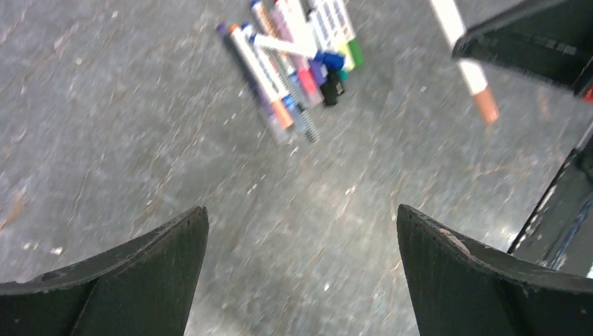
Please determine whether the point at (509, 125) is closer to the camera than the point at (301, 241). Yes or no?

No

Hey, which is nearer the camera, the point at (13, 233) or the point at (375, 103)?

The point at (13, 233)

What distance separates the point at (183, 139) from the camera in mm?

330 millimeters

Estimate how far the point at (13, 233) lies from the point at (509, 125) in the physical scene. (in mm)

570 millimeters

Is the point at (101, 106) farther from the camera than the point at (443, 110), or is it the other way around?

The point at (443, 110)

